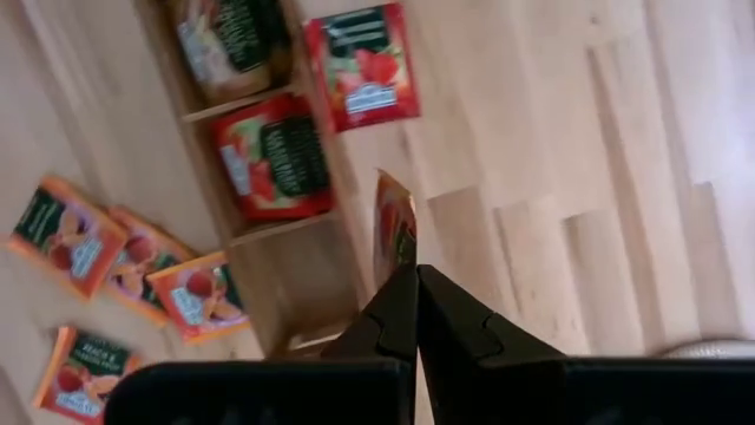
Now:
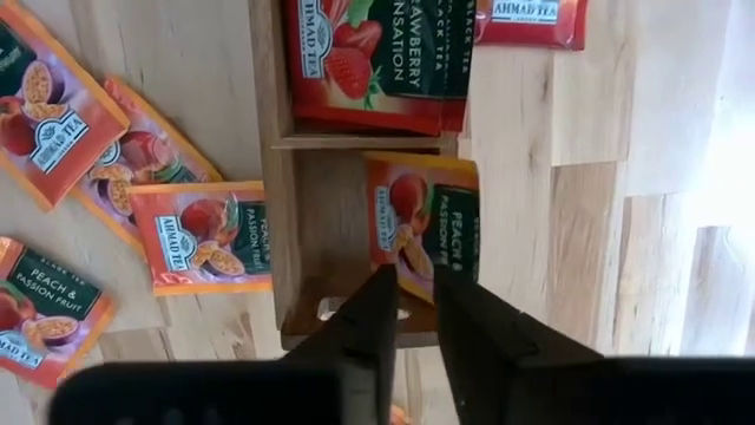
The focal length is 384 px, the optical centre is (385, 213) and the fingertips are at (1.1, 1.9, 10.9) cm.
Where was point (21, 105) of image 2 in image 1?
[61, 238]
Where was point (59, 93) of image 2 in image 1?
[82, 227]
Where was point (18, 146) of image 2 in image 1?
[63, 265]
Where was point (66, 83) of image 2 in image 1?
[85, 219]
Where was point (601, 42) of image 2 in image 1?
[435, 106]
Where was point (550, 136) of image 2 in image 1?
[418, 178]
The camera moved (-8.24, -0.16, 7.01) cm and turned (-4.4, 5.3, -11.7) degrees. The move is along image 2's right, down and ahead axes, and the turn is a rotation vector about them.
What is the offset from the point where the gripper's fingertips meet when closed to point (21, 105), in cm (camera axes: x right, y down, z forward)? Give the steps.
In image 1: (61, 238)
Lens distortion: small
Corrected for the turn = (61, 238) rotated by (4.4, -5.3, 11.7) degrees = (-2, 133)
Shift in y = 133 - 105 = 28 px
Pixels from centre = 133 - 213 = -80 px
Depth = (focal length · move down - pixels from centre · move ahead) / shift = (384 · (-0.16) - (-80) · 7.01) / 28 = (-61.44 - (-560.8)) / 28 = 499.36 / 28 = 17.8 cm
Right of the camera = (x - centre x) · depth / focal length = (21 - 385) · 17.8 / 384 = -16.9 cm
Down from the camera = (y - centre y) · depth / focal length = (105 - 213) · 17.8 / 384 = -5.0 cm
Offset = (right, down, depth) - fingertips = (-16.9, -5.0, 17.8) - (1.1, 1.9, 10.9) = (-18.0, -6.9, 6.9) cm
Is that point where the fingertips would close? no
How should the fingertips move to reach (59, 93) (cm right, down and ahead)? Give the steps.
In image 1: (82, 227)
Lens distortion: small
Corrected for the turn = (82, 227) rotated by (4.4, -5.3, 11.7) degrees = (24, 126)
Shift in x = 24 - 59 = -35 px
Pixels from centre = 24 - 385 = -361 px
Depth = (focal length · move right - pixels from centre · move ahead) / shift = (384 · (-8.24) - (-361) · 7.01) / (-35) = (-3164.16 - (-2530.61)) / (-35) = -633.55 / (-35) = 18.1 cm
Right of the camera ≈ -15.6 cm
Down from the camera ≈ -5.7 cm
Offset = (right, down, depth) - fingertips = (-15.6, -5.7, 18.1) - (1.1, 1.9, 10.9) = (-16.7, -7.6, 7.2) cm
Is that point where the fingertips would close? no
